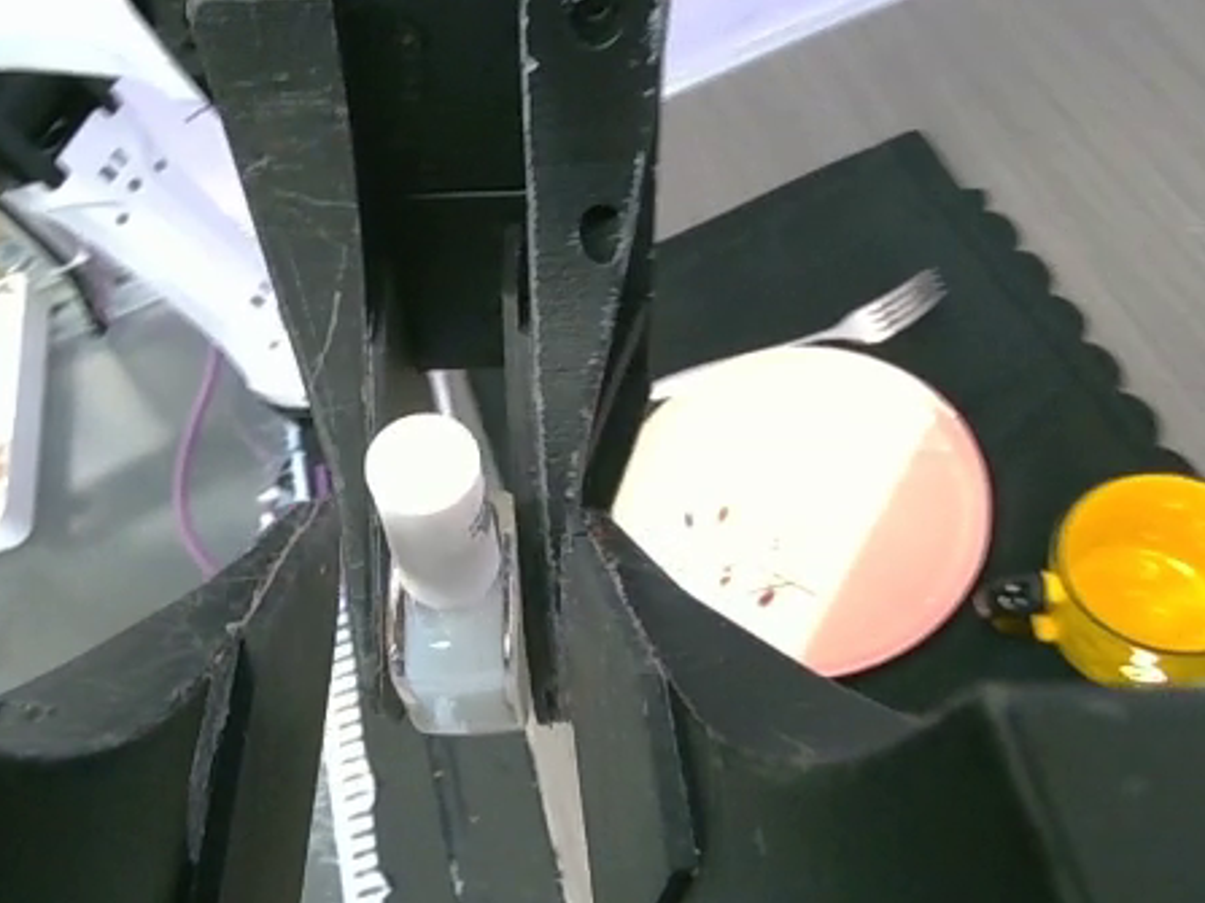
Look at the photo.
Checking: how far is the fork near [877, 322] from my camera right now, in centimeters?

66.4cm.

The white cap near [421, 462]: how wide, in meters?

0.014m.

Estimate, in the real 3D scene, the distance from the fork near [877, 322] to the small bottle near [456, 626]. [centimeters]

57.2cm.

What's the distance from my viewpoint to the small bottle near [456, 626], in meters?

0.161m.

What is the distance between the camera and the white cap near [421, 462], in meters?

0.141m.

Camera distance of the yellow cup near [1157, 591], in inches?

20.6in.

